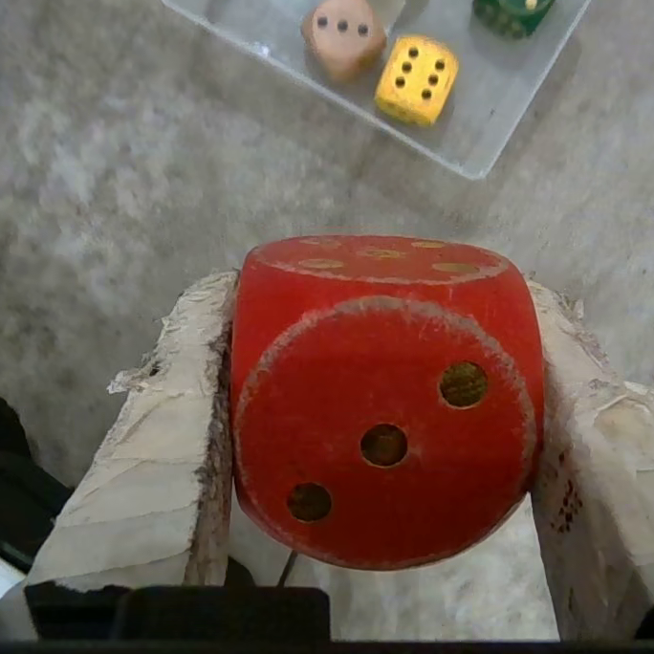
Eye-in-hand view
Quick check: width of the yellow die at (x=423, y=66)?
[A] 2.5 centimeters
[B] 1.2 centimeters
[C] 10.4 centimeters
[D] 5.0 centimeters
D
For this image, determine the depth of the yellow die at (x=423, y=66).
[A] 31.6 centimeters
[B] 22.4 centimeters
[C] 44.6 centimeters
C
